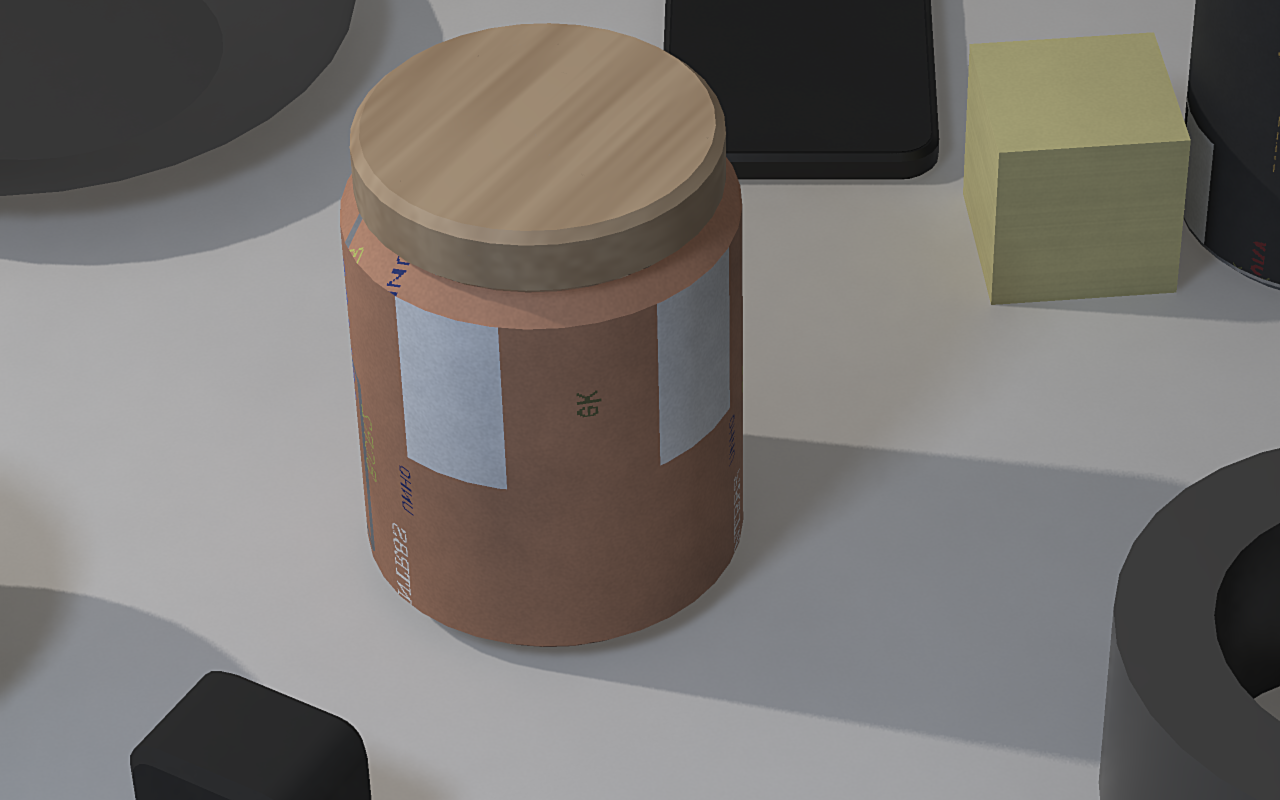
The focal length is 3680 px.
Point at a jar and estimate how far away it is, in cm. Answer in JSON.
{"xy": [546, 332], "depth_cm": 71.6}
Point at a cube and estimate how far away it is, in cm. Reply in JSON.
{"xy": [1074, 168], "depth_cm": 84.1}
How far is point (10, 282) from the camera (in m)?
0.879
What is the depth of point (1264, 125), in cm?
83.7
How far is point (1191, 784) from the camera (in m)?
0.686
